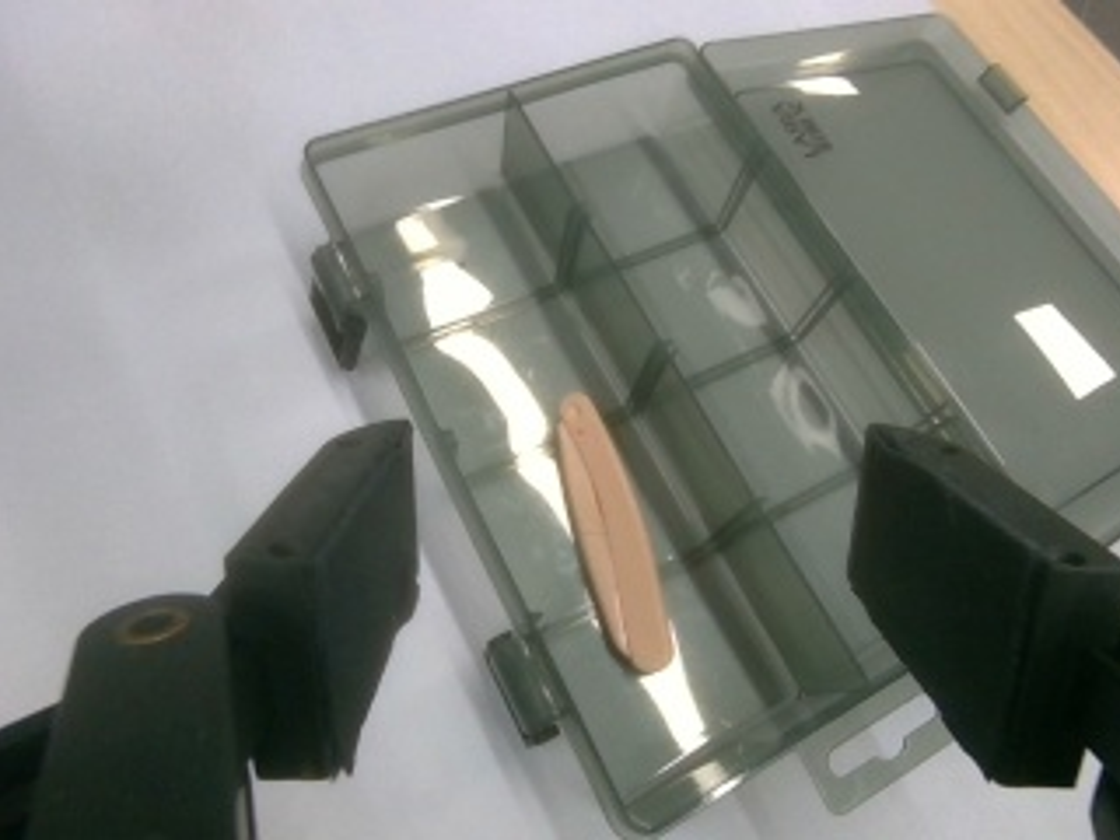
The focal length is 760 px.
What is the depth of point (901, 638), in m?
0.090
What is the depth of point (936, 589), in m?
0.083
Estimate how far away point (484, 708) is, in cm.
20.0
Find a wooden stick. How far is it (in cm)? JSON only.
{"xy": [617, 533], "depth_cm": 21.0}
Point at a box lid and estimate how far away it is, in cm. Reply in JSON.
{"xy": [946, 264], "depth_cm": 27.0}
